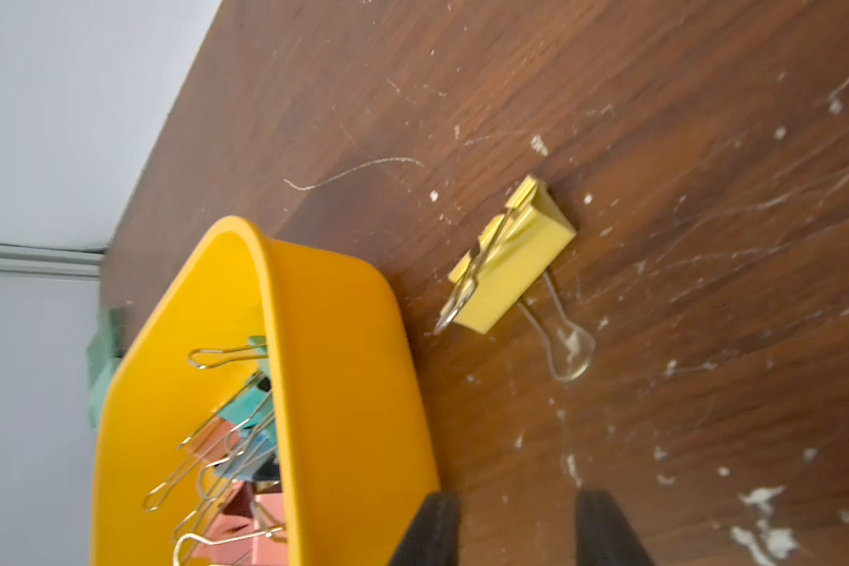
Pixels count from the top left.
How far do the fingertips need to slide left or right to match up with the yellow box at [297, 295]?
Answer:
It's 2.7 inches left.
The yellow binder clip at [528, 233] within 2 inches of the fingers' ends?
Answer:
Nope
what is distance of the yellow box at [297, 295] to the camera
Answer:
Close to 6.5 inches.
